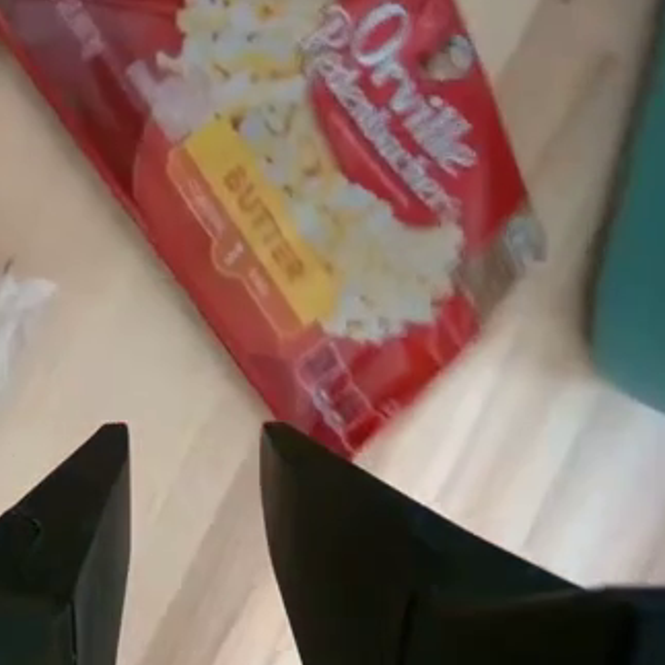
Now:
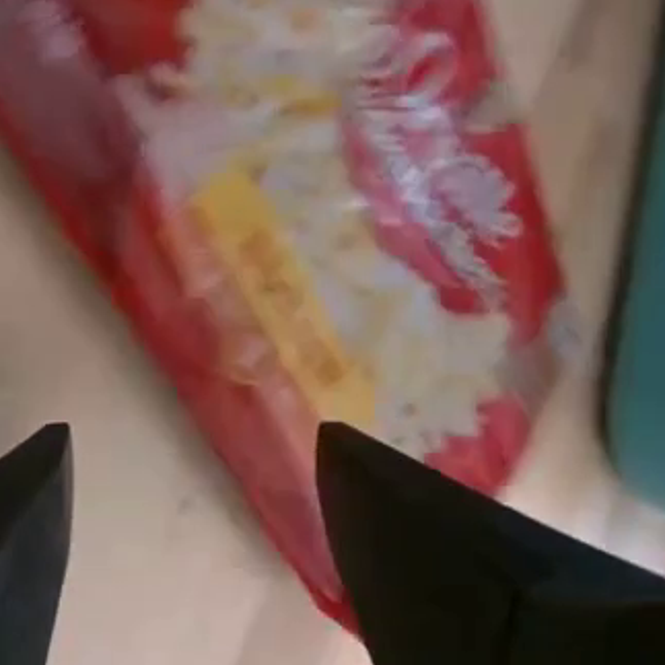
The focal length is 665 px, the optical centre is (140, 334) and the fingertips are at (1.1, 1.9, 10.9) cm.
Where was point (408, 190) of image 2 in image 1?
[368, 130]
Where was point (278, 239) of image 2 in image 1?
[254, 172]
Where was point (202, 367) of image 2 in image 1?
[197, 263]
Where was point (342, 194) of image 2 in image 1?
[308, 136]
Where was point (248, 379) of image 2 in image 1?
[231, 273]
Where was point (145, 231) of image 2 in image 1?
[153, 170]
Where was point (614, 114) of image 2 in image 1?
[614, 46]
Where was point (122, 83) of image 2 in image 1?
[134, 69]
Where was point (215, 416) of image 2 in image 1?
[207, 298]
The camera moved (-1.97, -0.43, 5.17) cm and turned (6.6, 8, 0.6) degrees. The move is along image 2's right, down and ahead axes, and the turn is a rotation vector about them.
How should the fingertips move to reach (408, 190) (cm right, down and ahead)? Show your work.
Match in image 1: (368, 130)
Lens distortion: small
Without the rotation = (368, 130) rotated by (-6.6, -8, -0.6) degrees = (262, 215)
Shift in x = 262 - 408 = -146 px
Pixels from centre = 262 - 140 = 122 px
Depth = (focal length * move right - pixels from centre * move ahead) / shift = (665 * (-1.97) - 122 * 5.17) / (-146) = (-1310.05 - 630.74) / (-146) = -1940.79 / (-146) = 13.3 cm
Right of the camera = (x - centre x) * depth / focal length = (408 - 140) * 13.3 / 665 = 5.4 cm
Down from the camera = (y - centre y) * depth / focal length = (190 - 334) * 13.3 / 665 = -2.9 cm
Offset = (right, down, depth) - fingertips = (5.4, -2.9, 13.3) - (1.1, 1.9, 10.9) = (4.3, -4.8, 2.4) cm
Between the fingers? no
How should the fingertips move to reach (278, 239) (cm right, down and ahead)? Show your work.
Match in image 1: (254, 172)
Lens distortion: small
Without the rotation = (254, 172) rotated by (-6.6, -8, -0.6) degrees = (157, 252)
Shift in x = 157 - 278 = -121 px
Pixels from centre = 157 - 140 = 17 px
Depth = (focal length * move right - pixels from centre * move ahead) / shift = (665 * (-1.97) - 17 * 5.17) / (-121) = (-1310.05 - 87.89) / (-121) = -1397.94 / (-121) = 11.6 cm
Right of the camera = (x - centre x) * depth / focal length = (278 - 140) * 11.6 / 665 = 2.4 cm
Down from the camera = (y - centre y) * depth / focal length = (239 - 334) * 11.6 / 665 = -1.7 cm
Offset = (right, down, depth) - fingertips = (2.4, -1.7, 11.6) - (1.1, 1.9, 10.9) = (1.3, -3.6, 0.7) cm
Between the fingers? no
